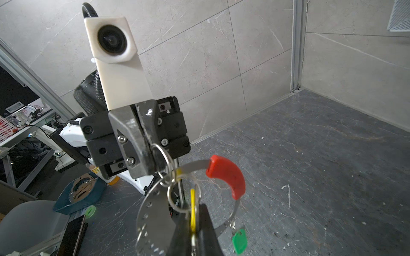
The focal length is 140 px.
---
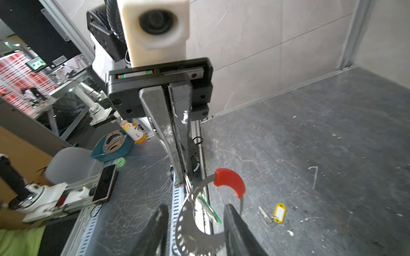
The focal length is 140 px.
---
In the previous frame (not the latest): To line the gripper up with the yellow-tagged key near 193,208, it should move 0.0 centimetres to the left and 1.2 centimetres up.
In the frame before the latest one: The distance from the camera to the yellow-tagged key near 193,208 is 8.3 centimetres.
